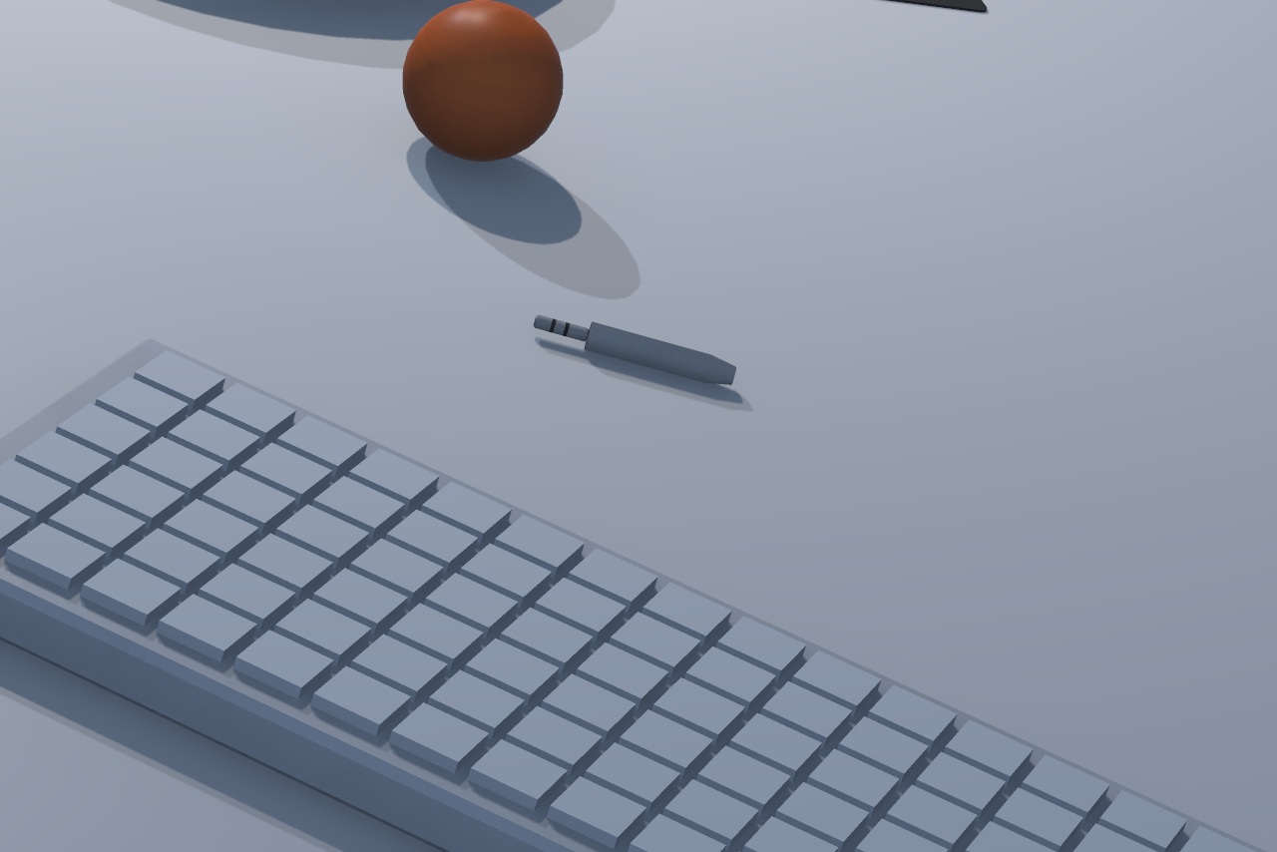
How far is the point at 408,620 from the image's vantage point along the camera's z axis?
1.20 m

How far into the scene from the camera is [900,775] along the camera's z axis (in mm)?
1203

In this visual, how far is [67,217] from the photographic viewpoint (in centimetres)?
136.7

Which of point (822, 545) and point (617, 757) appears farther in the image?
point (822, 545)

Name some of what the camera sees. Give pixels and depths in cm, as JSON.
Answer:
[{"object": "keyboard", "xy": [479, 651], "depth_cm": 120.5}, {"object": "plug", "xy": [643, 350], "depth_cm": 137.8}]

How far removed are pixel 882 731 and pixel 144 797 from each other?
17.4 cm

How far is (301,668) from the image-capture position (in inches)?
46.12

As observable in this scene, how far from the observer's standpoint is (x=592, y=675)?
120.3 cm

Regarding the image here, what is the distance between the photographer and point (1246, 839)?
1.25 metres

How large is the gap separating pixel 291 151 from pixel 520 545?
225 mm

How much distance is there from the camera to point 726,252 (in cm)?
145.6

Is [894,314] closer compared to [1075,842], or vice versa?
[1075,842]

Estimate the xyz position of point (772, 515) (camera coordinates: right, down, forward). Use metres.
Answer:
(0.033, 0.022, 1.331)

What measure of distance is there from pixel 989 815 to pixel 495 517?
0.14 metres

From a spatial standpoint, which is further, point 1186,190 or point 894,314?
point 1186,190

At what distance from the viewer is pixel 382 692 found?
1172 millimetres

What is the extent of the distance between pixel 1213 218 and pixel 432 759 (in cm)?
47.6

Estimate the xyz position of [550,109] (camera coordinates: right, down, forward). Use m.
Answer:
(-0.023, -0.084, 1.448)
